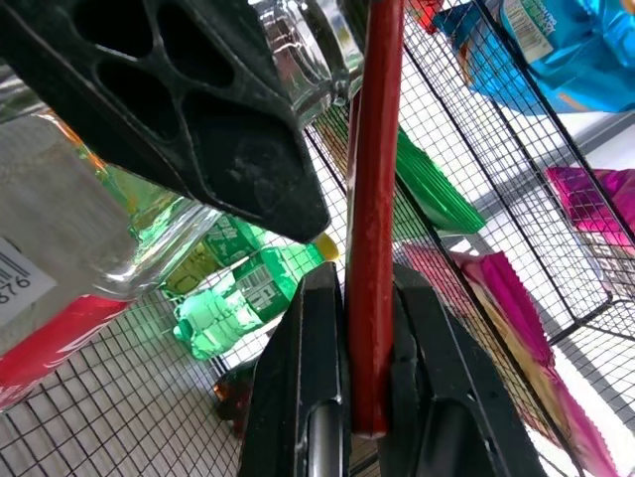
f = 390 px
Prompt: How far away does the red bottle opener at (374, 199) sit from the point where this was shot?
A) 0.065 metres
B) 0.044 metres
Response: A) 0.065 metres

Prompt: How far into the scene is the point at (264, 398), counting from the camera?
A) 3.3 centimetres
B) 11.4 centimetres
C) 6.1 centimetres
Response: C) 6.1 centimetres

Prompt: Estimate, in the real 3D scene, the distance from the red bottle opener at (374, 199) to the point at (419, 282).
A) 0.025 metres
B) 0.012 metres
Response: A) 0.025 metres

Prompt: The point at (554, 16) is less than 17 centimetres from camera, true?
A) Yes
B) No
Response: B) No

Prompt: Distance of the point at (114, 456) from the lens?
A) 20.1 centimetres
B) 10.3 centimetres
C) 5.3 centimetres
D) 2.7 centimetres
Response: A) 20.1 centimetres

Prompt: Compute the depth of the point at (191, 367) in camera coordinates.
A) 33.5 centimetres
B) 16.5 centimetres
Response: A) 33.5 centimetres

